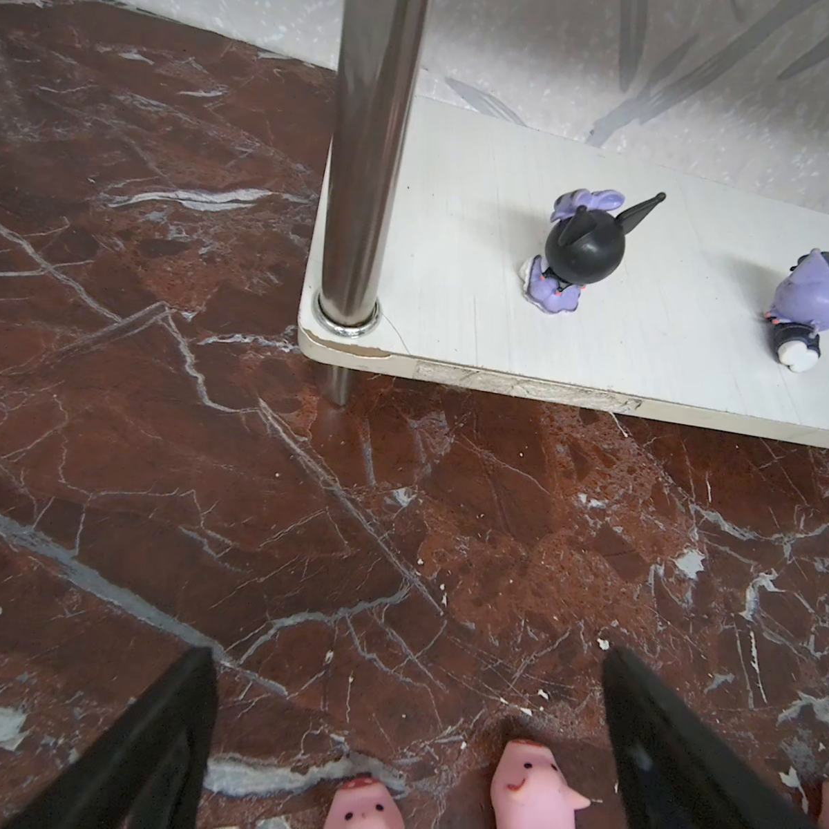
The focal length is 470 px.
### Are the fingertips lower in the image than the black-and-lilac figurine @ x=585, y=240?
Yes.

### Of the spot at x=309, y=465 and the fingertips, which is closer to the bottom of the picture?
The fingertips are nearer the bottom of the picture than the spot at x=309, y=465.

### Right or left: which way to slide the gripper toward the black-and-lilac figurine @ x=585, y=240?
Going by the photo, right.

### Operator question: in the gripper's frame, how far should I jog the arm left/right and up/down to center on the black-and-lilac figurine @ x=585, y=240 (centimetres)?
Go 7.7 cm right and 5.8 cm up.

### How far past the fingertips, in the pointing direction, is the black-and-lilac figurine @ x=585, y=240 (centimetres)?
Roughly 15.5 cm.

